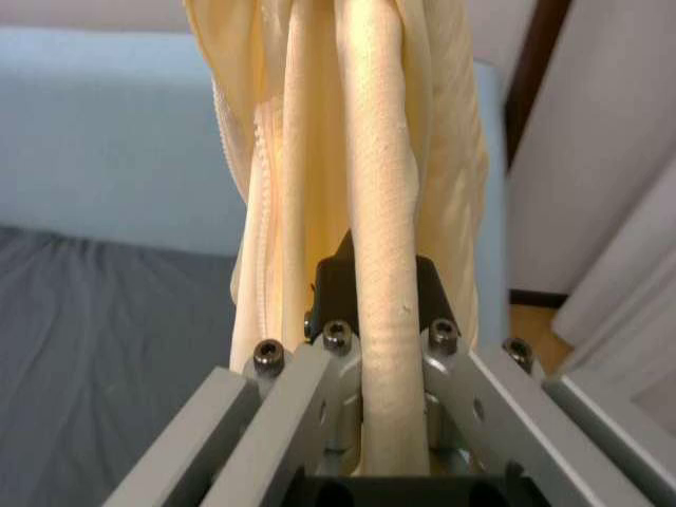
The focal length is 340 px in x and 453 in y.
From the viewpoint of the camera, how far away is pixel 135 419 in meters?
0.628

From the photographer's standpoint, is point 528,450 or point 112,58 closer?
point 528,450

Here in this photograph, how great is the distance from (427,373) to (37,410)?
824 millimetres

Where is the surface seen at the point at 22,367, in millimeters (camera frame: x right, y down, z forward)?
(-624, 170, 681)

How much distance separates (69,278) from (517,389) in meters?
0.973

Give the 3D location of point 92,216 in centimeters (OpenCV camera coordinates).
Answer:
(-61.8, -7.3, 87.1)

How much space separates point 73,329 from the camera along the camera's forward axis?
0.720 meters

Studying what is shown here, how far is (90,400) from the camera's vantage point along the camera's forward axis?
2.113 feet

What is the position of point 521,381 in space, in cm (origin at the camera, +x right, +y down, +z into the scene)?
(4.0, 2.0, 7.3)

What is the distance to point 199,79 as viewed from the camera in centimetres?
64.4

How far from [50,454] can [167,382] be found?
20.7cm

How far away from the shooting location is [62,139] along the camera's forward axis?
0.743 meters

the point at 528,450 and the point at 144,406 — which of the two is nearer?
the point at 528,450

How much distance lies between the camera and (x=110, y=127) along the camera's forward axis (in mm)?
714

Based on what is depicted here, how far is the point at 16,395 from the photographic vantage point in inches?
25.73

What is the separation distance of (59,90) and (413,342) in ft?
2.826

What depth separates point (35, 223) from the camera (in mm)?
916

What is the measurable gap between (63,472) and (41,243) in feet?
1.575

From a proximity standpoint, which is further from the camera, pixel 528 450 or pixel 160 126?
pixel 160 126

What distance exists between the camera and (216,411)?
0.071 meters

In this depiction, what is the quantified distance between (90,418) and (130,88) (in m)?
0.474
